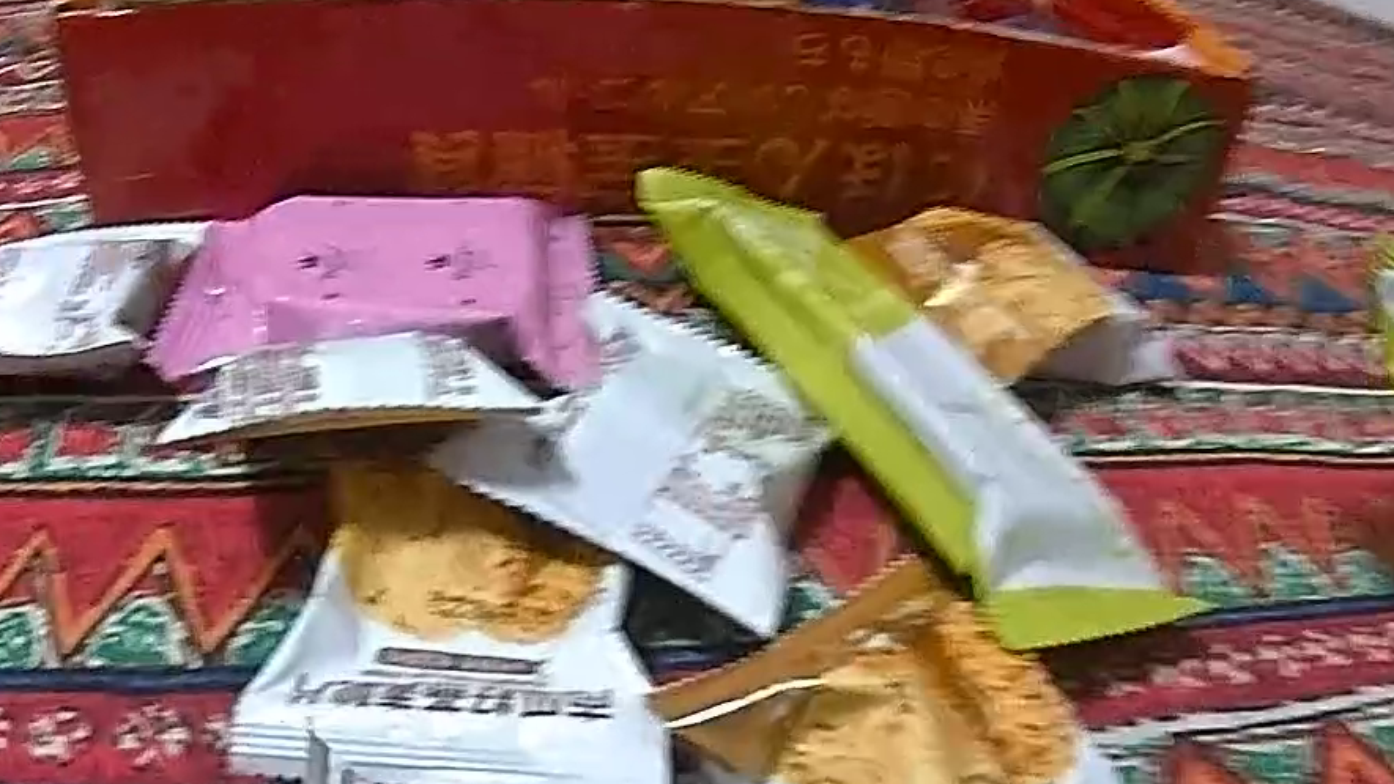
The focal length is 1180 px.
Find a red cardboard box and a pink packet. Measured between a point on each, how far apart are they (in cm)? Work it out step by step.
Red cardboard box: at (668, 43), depth: about 25.8 cm
Pink packet: at (503, 269), depth: about 25.0 cm
Offset across the image: about 7.0 cm
Depth offset = 25.8 - 25.0 = 0.8 cm
Total distance = sqrt(offset across the image^2 + depth offset^2) = sqrt(7.0^2 + 0.8^2) = 7.0 cm
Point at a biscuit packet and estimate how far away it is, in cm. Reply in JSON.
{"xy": [459, 654], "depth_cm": 18.4}
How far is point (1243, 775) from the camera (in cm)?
18.2
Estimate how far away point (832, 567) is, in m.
0.22
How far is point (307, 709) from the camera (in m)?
0.17
